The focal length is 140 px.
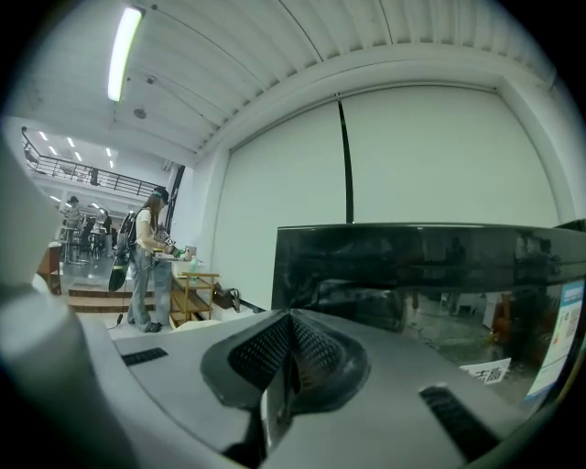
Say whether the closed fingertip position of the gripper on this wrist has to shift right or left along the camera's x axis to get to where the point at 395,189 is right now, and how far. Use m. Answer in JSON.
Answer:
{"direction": "right", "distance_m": 0.648}

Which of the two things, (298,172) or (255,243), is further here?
(255,243)

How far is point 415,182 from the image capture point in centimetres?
65.0

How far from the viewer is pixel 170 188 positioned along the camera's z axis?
3.916 m

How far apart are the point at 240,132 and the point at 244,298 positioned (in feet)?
6.650

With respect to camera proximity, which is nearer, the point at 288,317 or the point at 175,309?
the point at 288,317

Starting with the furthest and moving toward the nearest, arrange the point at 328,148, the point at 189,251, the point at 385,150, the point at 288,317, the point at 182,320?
1. the point at 189,251
2. the point at 182,320
3. the point at 328,148
4. the point at 385,150
5. the point at 288,317

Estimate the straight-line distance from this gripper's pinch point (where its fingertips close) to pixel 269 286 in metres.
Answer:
1.120

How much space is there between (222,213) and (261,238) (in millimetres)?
808

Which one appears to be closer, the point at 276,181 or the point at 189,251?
the point at 276,181

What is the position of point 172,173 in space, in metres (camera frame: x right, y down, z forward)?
(-4.429, -2.412, 3.871)

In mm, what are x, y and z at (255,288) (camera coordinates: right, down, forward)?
(-358, 467, 1249)

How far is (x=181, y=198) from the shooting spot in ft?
7.733

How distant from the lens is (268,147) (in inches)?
52.87

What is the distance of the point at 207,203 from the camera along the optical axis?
163.1cm

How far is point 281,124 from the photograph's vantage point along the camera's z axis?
1.294m

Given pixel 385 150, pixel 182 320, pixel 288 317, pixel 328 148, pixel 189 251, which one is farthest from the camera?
pixel 189 251

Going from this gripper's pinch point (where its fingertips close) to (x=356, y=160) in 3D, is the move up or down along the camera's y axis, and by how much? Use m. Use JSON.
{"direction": "up", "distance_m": 0.619}

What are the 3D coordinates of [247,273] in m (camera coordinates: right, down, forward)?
(-0.447, 0.343, 1.315)

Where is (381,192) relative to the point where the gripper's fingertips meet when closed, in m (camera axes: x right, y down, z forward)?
(0.573, -0.348, 0.667)

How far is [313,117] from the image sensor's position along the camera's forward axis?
3.543ft

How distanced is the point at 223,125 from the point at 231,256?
186.2 centimetres

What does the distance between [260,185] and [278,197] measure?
0.305m

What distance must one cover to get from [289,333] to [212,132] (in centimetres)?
264.6

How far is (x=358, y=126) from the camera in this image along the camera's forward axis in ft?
2.841

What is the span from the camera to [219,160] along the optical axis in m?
1.682

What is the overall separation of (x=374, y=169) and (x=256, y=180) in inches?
43.40
